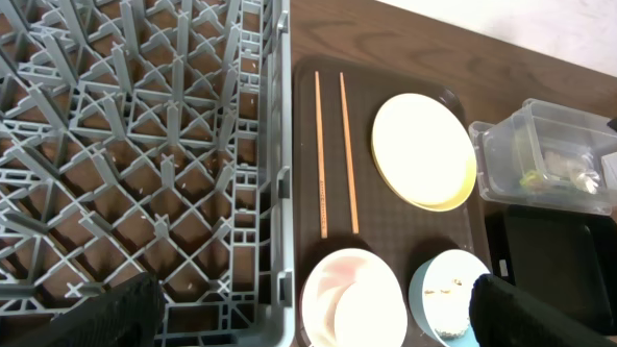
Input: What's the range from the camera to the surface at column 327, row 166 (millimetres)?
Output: 450 millimetres
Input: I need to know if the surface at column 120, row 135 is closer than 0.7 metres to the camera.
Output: yep
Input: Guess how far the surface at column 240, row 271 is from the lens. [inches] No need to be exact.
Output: 14 inches
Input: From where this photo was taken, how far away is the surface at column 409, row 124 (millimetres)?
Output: 521 millimetres
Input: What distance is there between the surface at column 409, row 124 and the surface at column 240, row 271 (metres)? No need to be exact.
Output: 0.33 metres
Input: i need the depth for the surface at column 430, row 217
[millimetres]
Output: 486 millimetres
